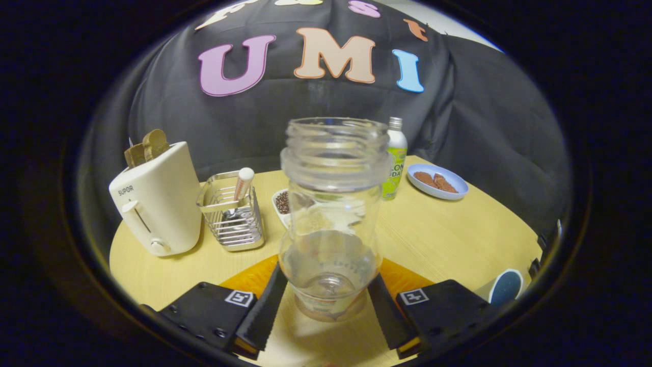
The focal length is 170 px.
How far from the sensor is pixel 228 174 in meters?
0.218

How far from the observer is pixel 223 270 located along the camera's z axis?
0.169m

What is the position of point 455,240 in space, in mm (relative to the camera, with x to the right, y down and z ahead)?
(229, 106, 230)

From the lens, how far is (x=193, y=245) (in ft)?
0.585

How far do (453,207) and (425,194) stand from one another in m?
0.087

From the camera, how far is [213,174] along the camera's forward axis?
511 mm

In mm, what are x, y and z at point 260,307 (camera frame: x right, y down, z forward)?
(-38, 73, 63)

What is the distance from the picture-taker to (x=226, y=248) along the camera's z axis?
0.191 metres

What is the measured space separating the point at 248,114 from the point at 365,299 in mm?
618

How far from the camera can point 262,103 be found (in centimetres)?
45.3

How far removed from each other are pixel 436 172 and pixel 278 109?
575 mm

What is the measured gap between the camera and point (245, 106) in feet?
1.437

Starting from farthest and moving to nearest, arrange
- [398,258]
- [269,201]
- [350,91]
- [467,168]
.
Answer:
[467,168] → [350,91] → [269,201] → [398,258]

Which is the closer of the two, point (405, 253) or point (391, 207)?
point (405, 253)

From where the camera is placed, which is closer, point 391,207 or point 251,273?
point 251,273

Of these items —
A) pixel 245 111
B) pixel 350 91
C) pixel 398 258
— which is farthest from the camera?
pixel 350 91

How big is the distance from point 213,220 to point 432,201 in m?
0.438

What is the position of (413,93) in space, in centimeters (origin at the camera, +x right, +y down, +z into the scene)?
(40.5, -54.2, 61.0)

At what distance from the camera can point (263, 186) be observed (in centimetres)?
38.3

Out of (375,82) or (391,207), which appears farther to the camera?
(375,82)

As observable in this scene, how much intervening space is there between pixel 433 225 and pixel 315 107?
54.6 cm

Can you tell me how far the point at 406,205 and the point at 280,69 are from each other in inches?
24.19

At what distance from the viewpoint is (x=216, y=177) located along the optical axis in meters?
0.210
